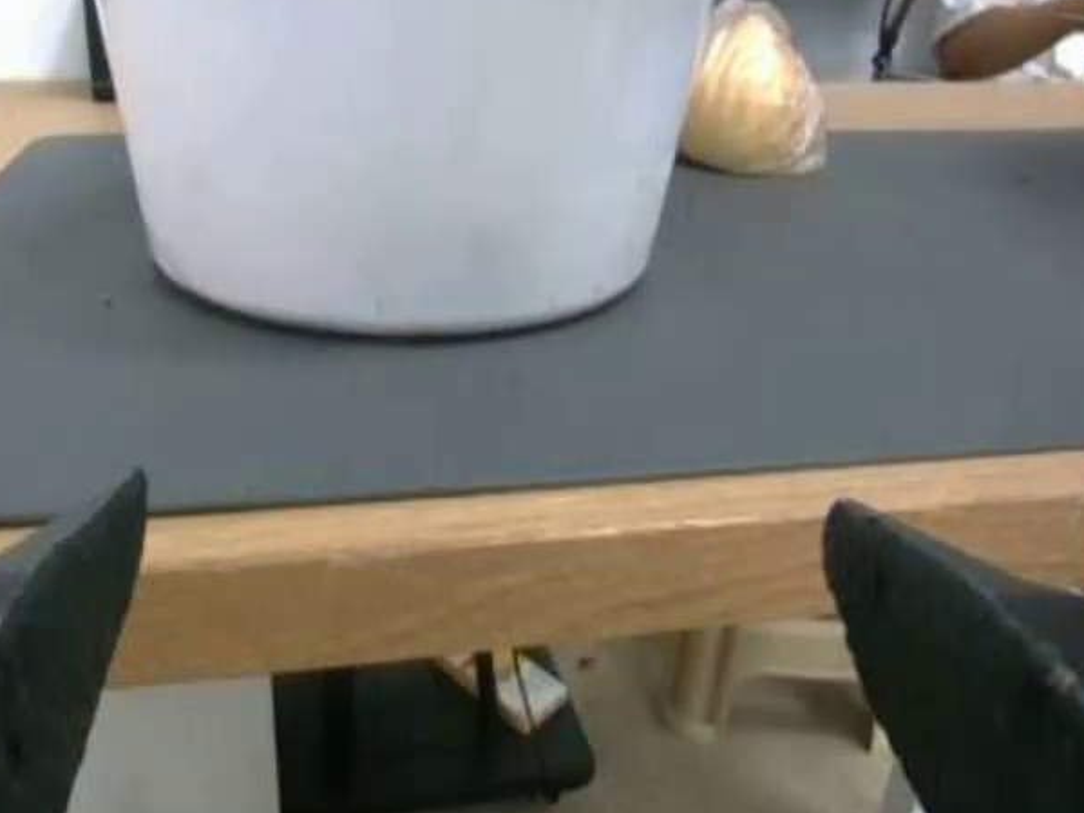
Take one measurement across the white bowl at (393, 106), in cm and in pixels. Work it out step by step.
True size ≈ 18.5 cm
Edges: (120, 101), (681, 112)
Size in the image = √((681 − 120)² + (112 − 101)²) = 561 px
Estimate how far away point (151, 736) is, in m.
1.03
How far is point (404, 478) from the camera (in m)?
0.23
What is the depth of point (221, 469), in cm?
22.9
